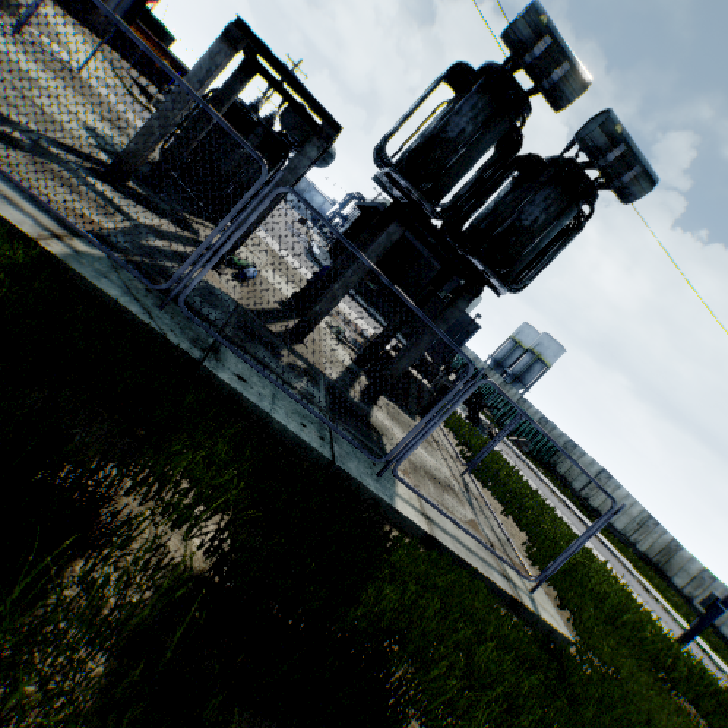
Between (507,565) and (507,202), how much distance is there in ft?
25.0

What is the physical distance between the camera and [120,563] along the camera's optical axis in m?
2.97

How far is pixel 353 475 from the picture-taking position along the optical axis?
6.26 metres

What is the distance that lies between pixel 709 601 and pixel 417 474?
13116 millimetres

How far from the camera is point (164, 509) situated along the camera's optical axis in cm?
345

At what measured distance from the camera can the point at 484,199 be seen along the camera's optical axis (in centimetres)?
1004

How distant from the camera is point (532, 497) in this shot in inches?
611

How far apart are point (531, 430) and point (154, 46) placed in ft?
153

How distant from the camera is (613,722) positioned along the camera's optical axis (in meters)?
6.13

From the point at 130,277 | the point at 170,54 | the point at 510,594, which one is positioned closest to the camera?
the point at 130,277

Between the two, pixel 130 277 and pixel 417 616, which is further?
pixel 130 277

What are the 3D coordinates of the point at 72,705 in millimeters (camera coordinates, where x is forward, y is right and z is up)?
(2239, -1290, -1516)

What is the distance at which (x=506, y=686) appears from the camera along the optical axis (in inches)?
191

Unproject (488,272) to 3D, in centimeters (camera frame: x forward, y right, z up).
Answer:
(975, 269, 197)

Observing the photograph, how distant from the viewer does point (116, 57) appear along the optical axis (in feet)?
95.3

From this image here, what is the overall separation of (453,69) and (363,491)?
8367 mm

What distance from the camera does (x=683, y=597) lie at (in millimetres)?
37455

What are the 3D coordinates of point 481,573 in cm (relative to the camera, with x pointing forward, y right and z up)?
(708, 180, -315)

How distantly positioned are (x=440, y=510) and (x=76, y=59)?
23.2 m

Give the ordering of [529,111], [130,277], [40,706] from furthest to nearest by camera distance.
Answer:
[529,111]
[130,277]
[40,706]

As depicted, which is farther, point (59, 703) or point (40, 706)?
point (59, 703)

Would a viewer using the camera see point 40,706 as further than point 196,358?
No

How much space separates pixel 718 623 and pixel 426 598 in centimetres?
4345
